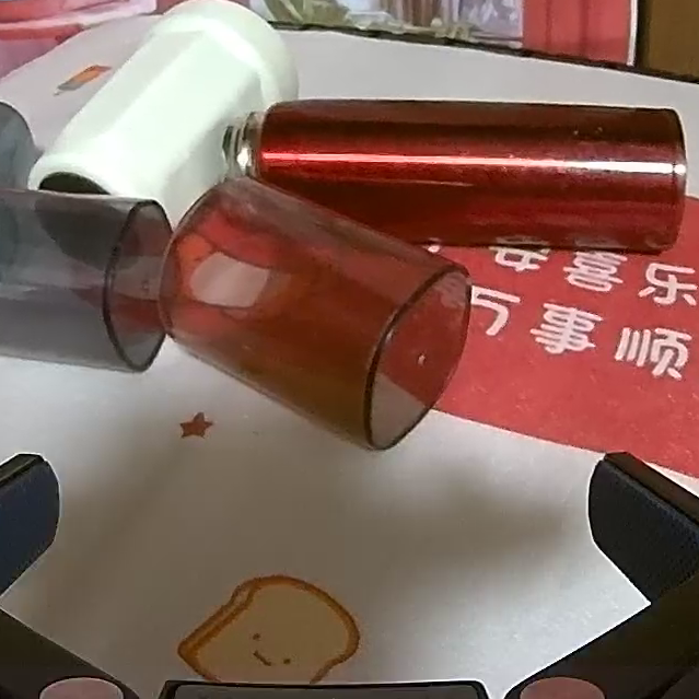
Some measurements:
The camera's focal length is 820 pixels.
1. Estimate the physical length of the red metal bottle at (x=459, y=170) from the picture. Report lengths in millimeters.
180
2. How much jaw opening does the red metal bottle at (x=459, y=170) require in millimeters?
63
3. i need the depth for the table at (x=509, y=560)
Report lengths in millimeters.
229
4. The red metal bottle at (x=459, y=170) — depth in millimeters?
332
